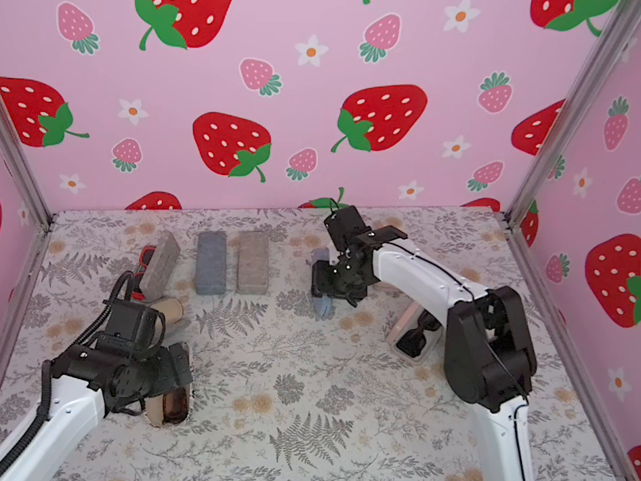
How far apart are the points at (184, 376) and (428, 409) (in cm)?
47.2
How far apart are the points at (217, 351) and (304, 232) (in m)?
0.383
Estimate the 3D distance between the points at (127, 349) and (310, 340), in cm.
47.4
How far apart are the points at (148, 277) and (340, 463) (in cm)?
51.3
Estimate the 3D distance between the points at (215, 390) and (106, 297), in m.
0.333
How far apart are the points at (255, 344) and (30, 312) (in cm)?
48.9
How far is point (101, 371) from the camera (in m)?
0.573
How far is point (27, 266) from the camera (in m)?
1.204
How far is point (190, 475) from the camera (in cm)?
85.0
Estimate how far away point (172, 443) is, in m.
0.883
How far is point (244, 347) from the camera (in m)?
1.007
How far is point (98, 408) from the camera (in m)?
0.554
